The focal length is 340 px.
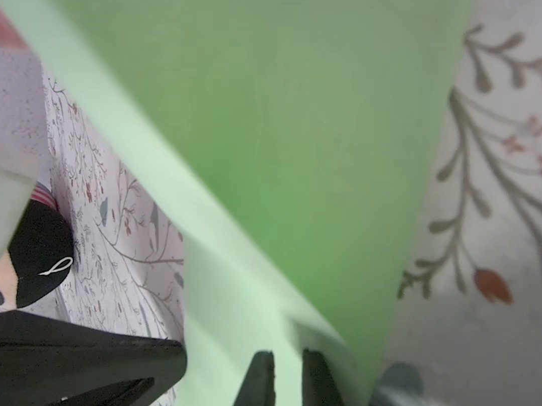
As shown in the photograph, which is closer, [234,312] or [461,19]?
[461,19]

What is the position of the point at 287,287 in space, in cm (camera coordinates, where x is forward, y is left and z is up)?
(10.1, -0.5, -2.3)

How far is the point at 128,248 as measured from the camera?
0.783 ft

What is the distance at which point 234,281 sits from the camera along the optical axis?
5.09 inches

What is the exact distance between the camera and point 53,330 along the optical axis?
6.14 inches

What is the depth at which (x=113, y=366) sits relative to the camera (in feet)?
0.505

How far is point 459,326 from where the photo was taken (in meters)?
0.065

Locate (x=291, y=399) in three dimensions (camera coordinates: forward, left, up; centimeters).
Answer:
(11.1, -0.7, -5.8)

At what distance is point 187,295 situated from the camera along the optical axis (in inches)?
6.50

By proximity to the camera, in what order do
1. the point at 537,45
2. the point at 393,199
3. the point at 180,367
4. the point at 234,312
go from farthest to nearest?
1. the point at 180,367
2. the point at 234,312
3. the point at 393,199
4. the point at 537,45

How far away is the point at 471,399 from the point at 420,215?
0.112 feet

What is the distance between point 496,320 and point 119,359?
151mm

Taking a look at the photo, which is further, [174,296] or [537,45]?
[174,296]

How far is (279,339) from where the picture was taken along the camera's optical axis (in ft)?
0.367

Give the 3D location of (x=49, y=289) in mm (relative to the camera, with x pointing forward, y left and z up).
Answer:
(415, 254, -92)

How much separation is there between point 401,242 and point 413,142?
0.020 metres

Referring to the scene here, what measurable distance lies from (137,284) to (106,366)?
86mm

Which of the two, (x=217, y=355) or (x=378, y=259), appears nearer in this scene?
(x=378, y=259)

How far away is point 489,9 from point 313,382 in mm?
80

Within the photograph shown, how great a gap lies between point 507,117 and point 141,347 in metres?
0.169

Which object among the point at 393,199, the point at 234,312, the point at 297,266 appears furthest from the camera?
the point at 234,312

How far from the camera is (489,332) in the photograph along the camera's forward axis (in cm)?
6.1

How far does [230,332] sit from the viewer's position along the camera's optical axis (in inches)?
5.43
